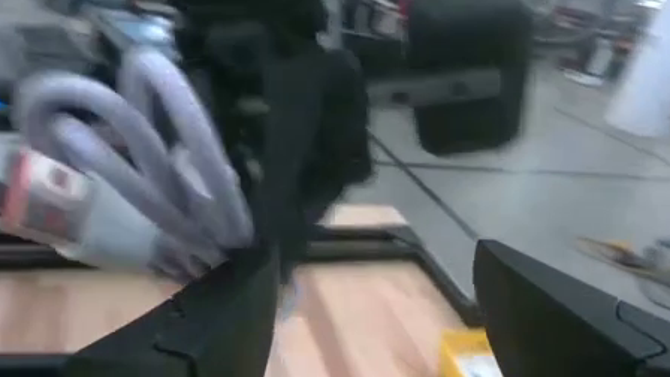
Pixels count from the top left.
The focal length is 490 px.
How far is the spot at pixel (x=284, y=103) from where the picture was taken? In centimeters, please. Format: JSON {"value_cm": 15.4}
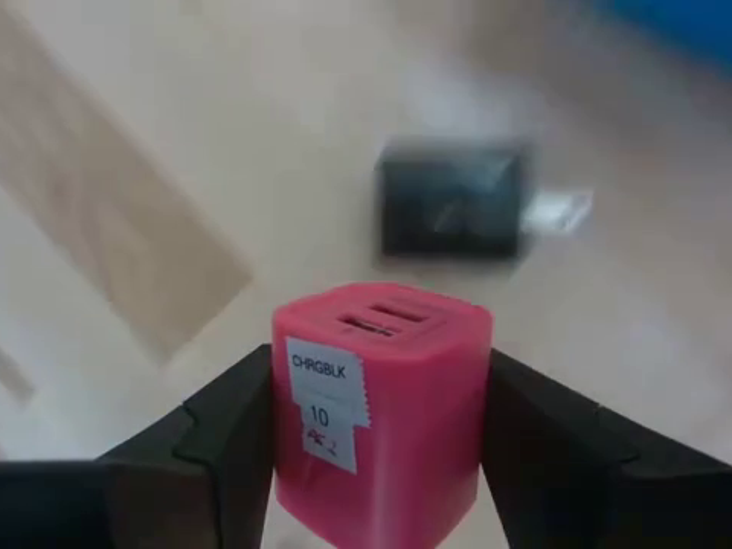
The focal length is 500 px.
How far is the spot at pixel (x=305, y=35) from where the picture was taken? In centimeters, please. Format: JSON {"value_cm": 15.8}
